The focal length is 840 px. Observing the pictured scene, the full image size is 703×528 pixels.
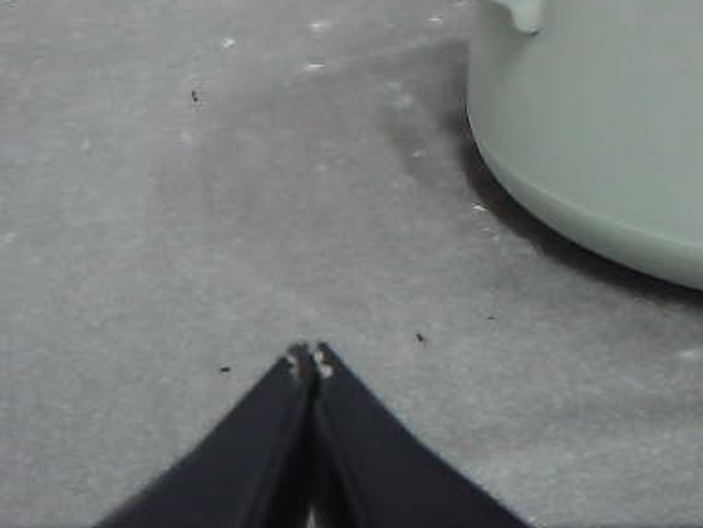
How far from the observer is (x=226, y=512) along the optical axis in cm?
8.3

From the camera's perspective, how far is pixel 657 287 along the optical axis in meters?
0.327

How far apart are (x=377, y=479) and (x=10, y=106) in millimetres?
500

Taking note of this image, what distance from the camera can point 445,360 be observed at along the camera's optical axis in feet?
1.001

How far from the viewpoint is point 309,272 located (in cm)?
35.5

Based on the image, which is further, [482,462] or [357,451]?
[482,462]

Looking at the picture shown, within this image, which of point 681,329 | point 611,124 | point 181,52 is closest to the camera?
point 611,124

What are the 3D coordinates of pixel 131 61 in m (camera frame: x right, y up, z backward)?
(-0.152, 0.140, -0.564)

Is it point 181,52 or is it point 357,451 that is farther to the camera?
point 181,52

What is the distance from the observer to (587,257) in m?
0.346

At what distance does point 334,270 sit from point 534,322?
85 mm

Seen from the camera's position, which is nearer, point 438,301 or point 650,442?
point 650,442

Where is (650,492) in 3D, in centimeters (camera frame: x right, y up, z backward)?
(8.7, -6.6, -25.5)

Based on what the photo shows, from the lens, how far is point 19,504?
0.886ft

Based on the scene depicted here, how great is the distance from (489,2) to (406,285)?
11.5cm

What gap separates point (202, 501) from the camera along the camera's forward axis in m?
0.085

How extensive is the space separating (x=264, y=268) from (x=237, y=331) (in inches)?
1.57

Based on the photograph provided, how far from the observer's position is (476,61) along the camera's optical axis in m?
0.342

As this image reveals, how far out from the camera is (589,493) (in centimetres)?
25.6

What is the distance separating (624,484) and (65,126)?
373 millimetres

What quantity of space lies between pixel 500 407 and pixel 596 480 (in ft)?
0.127

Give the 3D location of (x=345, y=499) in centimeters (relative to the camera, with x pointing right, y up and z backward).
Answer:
(-0.1, -2.5, -9.1)

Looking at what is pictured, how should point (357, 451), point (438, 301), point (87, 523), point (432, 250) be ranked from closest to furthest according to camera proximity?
1. point (357, 451)
2. point (87, 523)
3. point (438, 301)
4. point (432, 250)
